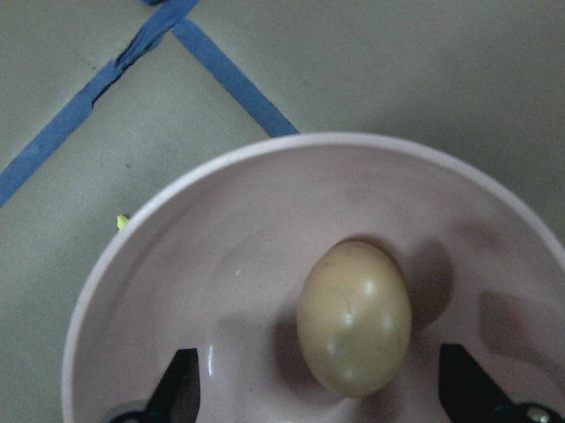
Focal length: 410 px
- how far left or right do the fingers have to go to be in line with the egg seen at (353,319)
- For the egg seen at (353,319): 11 mm to the right.
